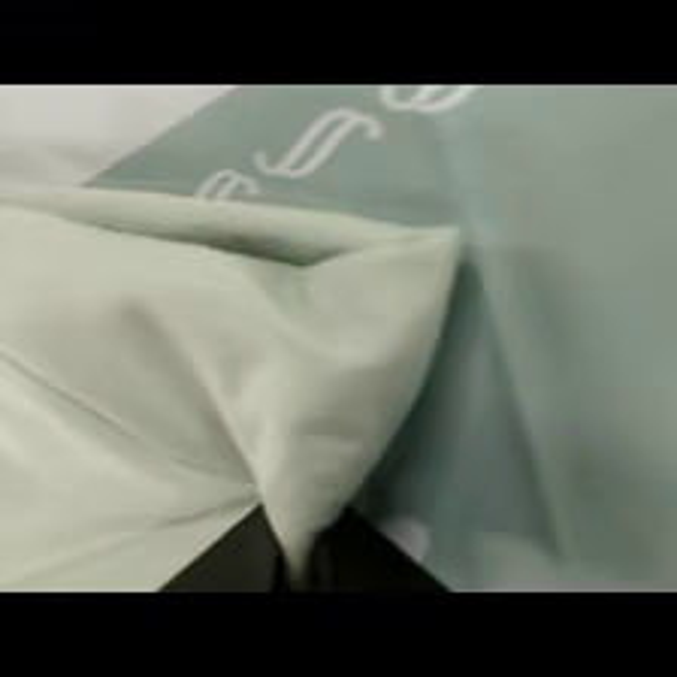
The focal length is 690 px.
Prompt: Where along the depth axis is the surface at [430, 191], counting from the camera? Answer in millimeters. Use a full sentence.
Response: The distance between the lens and the surface at [430, 191] is 131 mm.

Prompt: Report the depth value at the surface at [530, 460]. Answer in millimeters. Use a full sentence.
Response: From the viewpoint of this photo, the surface at [530, 460] is 133 mm away.

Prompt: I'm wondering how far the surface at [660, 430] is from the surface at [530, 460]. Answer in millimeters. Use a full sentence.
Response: The vector from the surface at [530, 460] to the surface at [660, 430] has a length of 24 mm.

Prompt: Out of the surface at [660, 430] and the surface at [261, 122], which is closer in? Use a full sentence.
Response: Between the surface at [660, 430] and the surface at [261, 122], the lens is nearest to the surface at [660, 430].

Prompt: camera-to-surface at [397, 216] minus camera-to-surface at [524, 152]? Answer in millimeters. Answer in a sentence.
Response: The depth of the surface at [397, 216] minus the depth of the surface at [524, 152] comes out to 21 mm.

